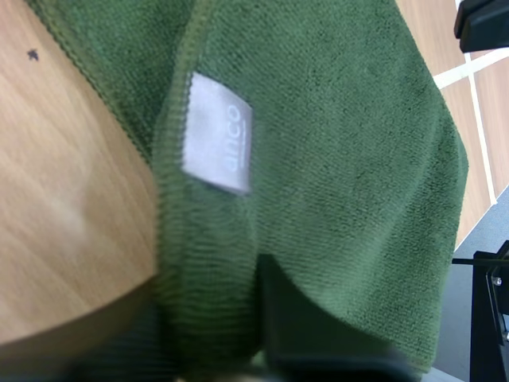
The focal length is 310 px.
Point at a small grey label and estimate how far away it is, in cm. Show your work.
Location: (216, 133)
Endpoints: (215, 185), (219, 83)
Size in pixels = √((219 − 215)² + (185 − 83)²) = 102 px
Physical size ≈ 3.3 cm
Distance = focal length × physical size / size in pixels = 310 × 3.3 / 102 = 10.0 cm
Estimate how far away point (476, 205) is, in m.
0.294
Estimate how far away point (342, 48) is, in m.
0.141
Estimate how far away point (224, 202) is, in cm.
10.0
